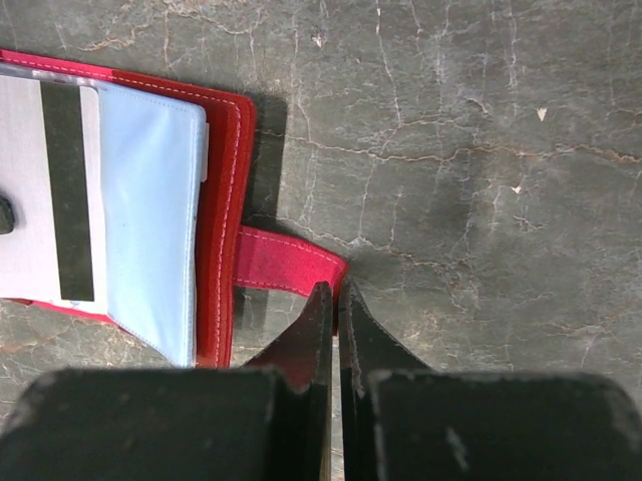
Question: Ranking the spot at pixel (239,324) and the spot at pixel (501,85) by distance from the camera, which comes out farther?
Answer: spot at pixel (239,324)

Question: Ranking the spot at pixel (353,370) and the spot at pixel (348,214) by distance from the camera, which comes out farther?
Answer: spot at pixel (348,214)

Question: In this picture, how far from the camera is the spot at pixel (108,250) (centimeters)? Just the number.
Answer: 17.0

